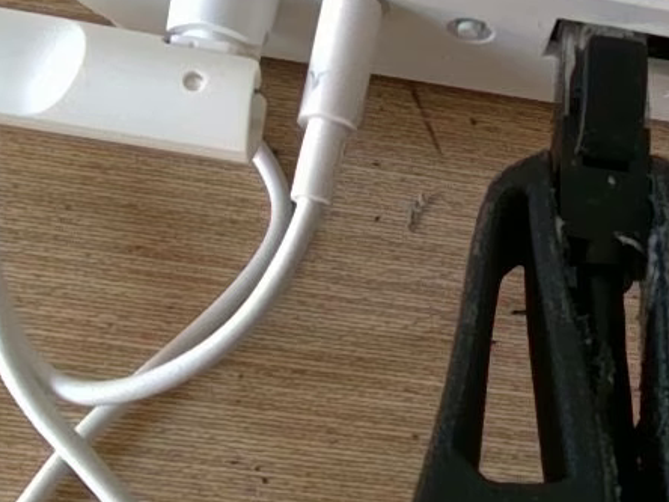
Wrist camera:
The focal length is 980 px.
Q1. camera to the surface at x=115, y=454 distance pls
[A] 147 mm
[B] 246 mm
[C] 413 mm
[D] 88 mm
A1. A

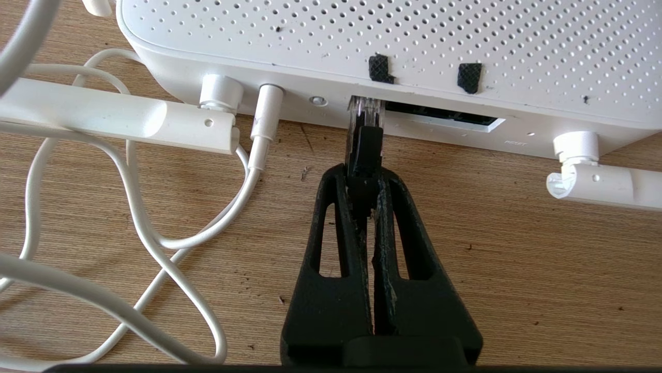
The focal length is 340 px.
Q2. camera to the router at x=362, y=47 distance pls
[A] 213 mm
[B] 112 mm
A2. B

